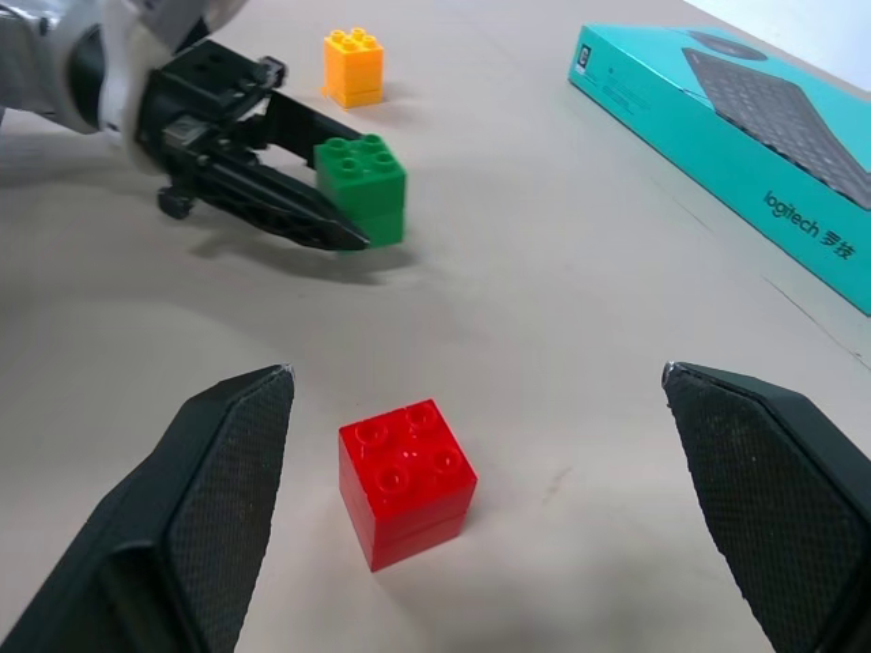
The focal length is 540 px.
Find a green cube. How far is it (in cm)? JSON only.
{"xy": [361, 177], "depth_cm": 21.4}
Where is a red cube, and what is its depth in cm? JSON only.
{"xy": [406, 476], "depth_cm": 13.9}
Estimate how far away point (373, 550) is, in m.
0.146
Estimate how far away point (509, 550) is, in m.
0.167
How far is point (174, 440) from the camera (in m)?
0.069
